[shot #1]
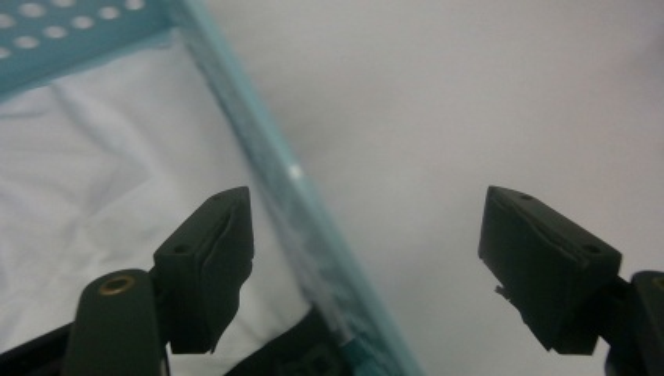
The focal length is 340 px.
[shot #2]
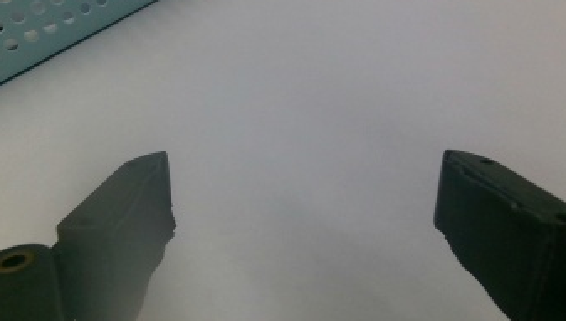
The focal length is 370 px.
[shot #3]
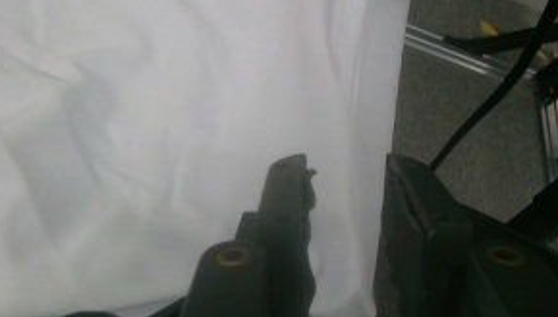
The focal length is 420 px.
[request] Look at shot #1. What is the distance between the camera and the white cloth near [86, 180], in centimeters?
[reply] 19.0cm
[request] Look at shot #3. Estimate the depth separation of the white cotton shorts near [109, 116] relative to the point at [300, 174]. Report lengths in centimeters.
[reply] 4.7cm
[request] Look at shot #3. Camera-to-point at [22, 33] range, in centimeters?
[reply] 15.5cm
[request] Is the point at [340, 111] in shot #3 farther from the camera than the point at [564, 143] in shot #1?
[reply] no
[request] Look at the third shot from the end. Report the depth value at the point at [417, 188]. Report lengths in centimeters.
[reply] 22.2cm
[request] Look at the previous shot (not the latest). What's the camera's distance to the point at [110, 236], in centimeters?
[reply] 6.3cm
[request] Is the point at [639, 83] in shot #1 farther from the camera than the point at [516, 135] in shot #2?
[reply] yes
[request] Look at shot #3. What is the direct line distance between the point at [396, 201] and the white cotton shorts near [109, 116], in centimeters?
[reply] 10.1cm
